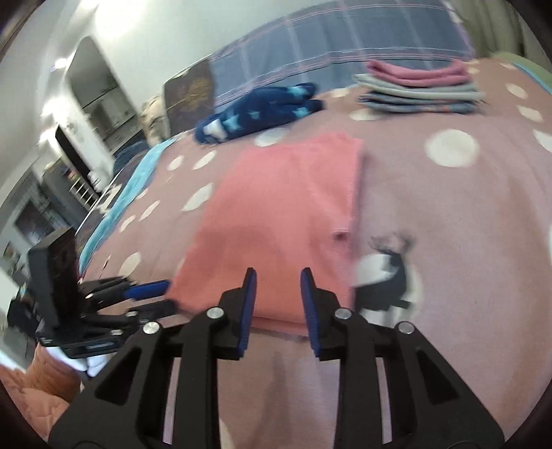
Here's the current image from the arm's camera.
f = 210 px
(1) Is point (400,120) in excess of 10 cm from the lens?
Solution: yep
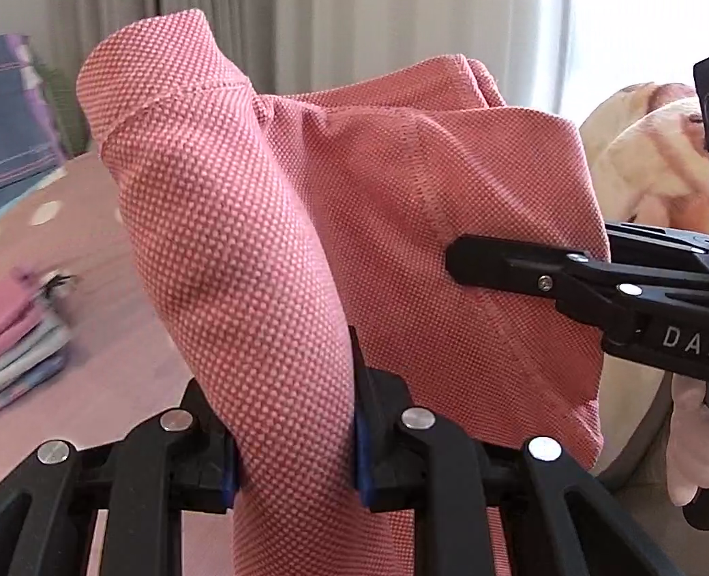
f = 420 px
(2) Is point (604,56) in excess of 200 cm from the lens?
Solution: nope
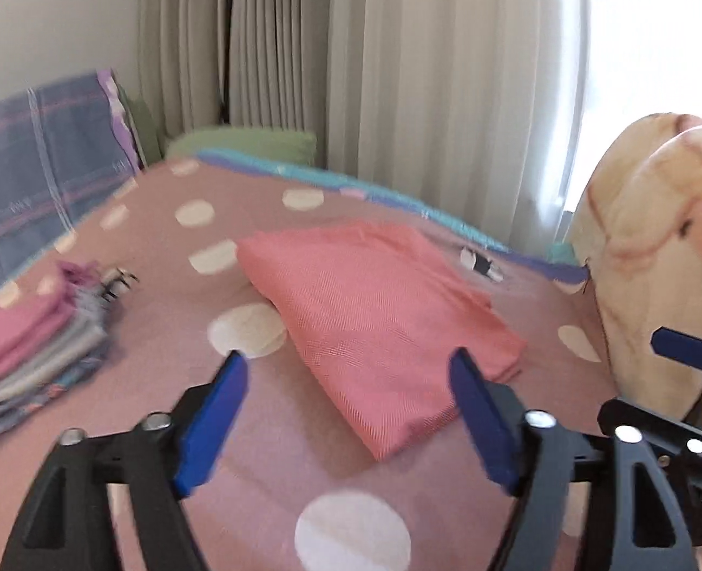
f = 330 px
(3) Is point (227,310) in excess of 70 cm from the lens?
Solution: nope
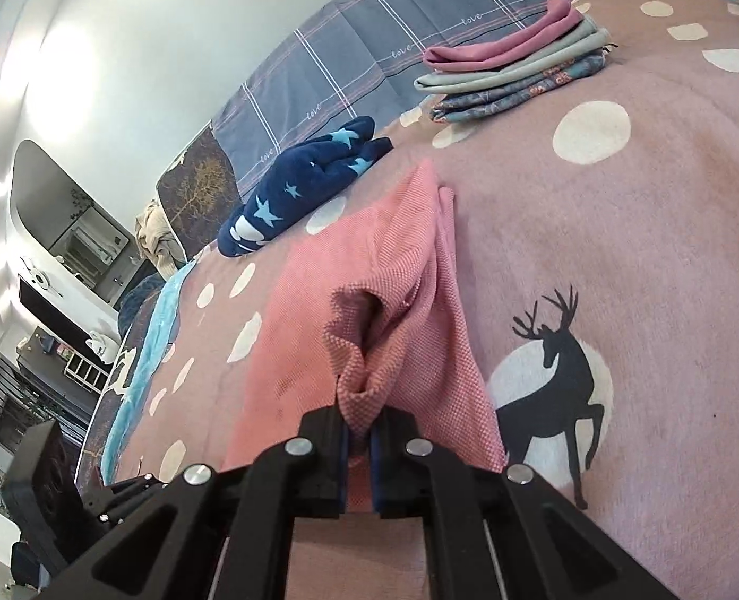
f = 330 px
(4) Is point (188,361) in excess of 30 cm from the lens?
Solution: yep
